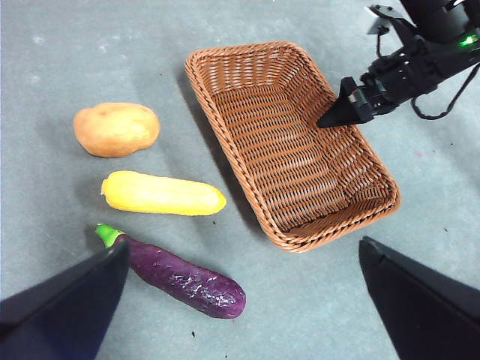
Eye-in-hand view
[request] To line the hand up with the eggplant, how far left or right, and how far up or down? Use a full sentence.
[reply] In the wrist camera view, aligning the jaws with the eggplant takes a move of 6.3cm left and 13.0cm down.
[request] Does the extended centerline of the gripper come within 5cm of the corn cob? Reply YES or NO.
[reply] NO
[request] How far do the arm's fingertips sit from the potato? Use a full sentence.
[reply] From the end effector fingertips to the potato it is 29.4cm.
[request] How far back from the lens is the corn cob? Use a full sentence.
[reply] The distance from the camera to the corn cob is 36.8cm.
